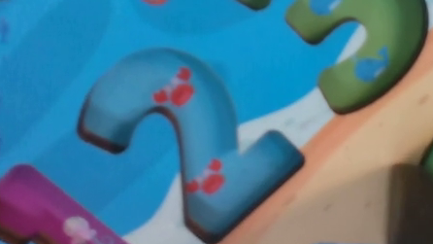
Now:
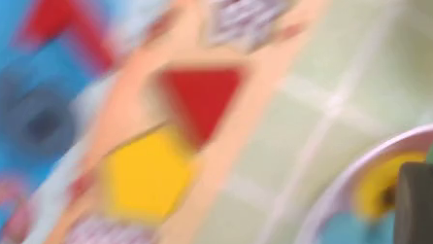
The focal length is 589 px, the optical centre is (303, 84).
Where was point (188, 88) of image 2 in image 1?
out of view
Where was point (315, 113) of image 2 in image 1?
out of view
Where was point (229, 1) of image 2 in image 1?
out of view
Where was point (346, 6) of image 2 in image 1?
out of view
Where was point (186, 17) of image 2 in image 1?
out of view
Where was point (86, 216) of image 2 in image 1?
out of view
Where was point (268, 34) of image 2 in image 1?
out of view
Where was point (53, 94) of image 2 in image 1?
out of view
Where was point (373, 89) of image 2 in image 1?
out of view
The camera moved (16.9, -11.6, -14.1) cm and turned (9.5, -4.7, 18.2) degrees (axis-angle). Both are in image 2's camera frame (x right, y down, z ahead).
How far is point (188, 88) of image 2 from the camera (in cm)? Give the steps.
Match in image 1: out of view, so can't triangulate
Depth ~ 24.2 cm
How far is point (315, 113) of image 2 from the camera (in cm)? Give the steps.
Match in image 1: out of view, so can't triangulate
Depth ~ 24.5 cm
